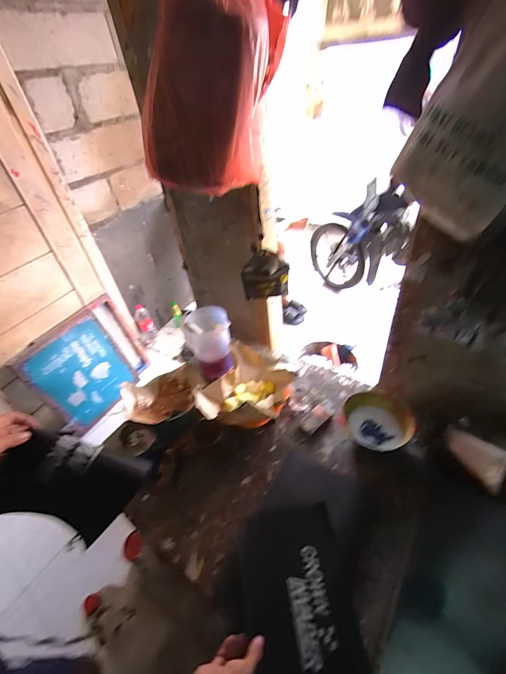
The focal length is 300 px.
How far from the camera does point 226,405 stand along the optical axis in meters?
0.897

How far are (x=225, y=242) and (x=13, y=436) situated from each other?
30.52 inches

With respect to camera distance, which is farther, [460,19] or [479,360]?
[479,360]

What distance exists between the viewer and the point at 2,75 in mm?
1297

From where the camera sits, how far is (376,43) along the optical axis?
1.858m

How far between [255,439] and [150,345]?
5.855 feet

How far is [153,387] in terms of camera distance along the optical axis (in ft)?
3.316

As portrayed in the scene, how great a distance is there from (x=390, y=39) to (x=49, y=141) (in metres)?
2.059

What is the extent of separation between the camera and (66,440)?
1.622 feet

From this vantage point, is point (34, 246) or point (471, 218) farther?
point (34, 246)

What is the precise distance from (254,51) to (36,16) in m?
1.814

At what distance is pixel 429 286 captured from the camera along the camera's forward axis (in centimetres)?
68.8

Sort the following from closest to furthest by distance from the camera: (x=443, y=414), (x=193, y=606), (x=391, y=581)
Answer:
(x=391, y=581) → (x=443, y=414) → (x=193, y=606)

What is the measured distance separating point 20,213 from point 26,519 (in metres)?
1.487

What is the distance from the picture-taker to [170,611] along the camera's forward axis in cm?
104.9

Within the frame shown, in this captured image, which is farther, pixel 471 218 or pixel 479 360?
pixel 479 360

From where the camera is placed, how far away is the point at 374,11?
5.677 ft

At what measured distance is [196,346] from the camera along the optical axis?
1053 mm

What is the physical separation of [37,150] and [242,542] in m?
1.882

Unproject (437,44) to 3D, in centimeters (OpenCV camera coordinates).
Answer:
(28.2, -44.7, 45.9)

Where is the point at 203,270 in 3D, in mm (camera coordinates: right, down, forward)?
(-195, -262, 1184)

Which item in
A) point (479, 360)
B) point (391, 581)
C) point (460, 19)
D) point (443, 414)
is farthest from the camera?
point (443, 414)

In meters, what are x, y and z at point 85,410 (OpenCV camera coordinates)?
(-0.987, 0.433, 1.767)
